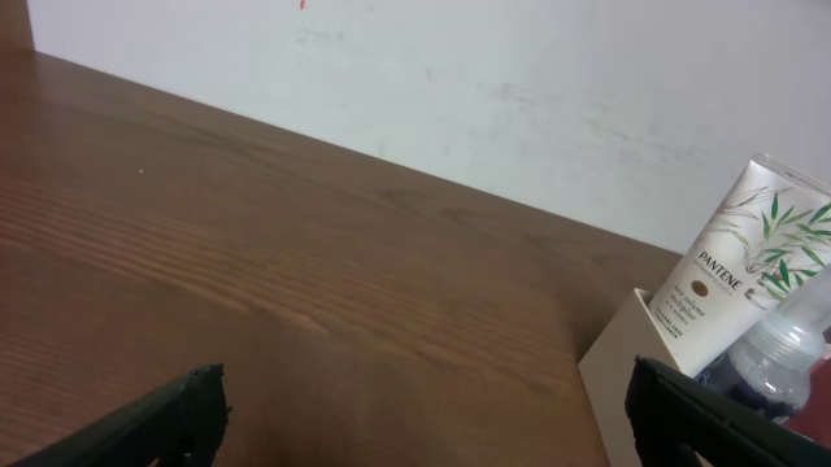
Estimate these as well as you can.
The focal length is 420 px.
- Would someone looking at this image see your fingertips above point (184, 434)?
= yes
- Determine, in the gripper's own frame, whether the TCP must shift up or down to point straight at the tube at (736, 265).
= down
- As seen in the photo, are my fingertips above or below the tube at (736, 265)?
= below
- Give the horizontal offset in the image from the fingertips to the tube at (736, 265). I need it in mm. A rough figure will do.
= 194 right
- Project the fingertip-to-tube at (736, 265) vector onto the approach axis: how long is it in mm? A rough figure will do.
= 150
